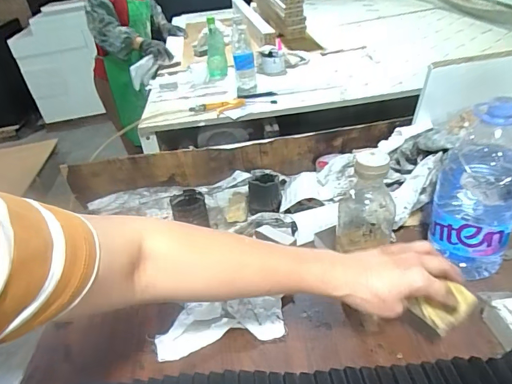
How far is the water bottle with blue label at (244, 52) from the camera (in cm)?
130.0
